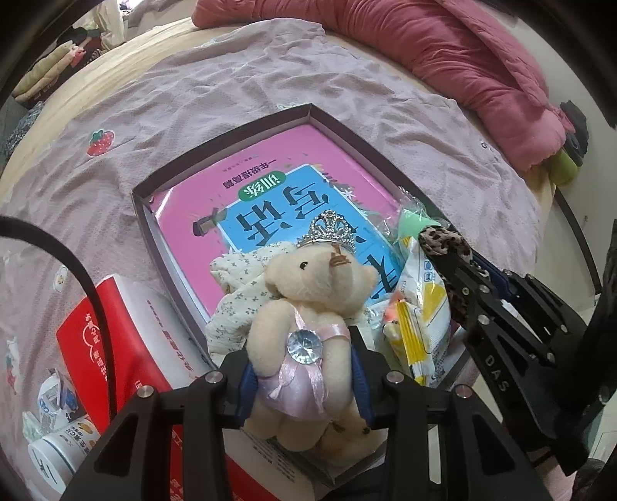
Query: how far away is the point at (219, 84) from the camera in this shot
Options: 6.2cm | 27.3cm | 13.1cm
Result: 27.3cm
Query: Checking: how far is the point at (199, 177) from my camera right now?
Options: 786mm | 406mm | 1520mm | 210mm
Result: 210mm
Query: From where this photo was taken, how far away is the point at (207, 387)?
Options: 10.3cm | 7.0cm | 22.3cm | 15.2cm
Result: 7.0cm
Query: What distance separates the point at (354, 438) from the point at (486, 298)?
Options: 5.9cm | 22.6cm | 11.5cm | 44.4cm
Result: 11.5cm
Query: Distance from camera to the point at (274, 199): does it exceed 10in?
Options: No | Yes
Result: No
